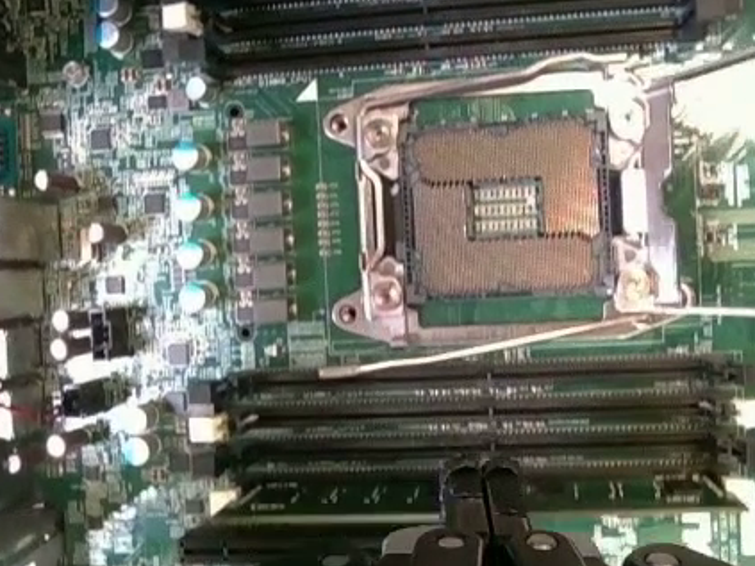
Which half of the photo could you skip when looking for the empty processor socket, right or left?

Left

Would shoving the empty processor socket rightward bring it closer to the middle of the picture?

No

